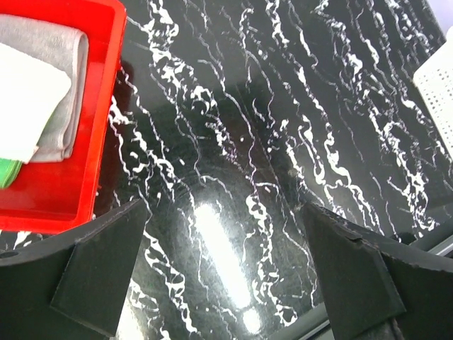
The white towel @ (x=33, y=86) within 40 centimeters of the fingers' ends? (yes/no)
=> Yes
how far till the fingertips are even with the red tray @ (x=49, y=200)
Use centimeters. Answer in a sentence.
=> Only counting the approach direction, the red tray @ (x=49, y=200) is forward of the fingertip plane by 11.9 centimeters.
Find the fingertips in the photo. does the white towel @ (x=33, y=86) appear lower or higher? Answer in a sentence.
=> In the photo, the white towel @ (x=33, y=86) appears higher than the fingertips.
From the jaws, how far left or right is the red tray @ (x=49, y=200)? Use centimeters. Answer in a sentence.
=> Centering the tool tip on the red tray @ (x=49, y=200) calls for a sideways translation of 23.0 centimeters left.
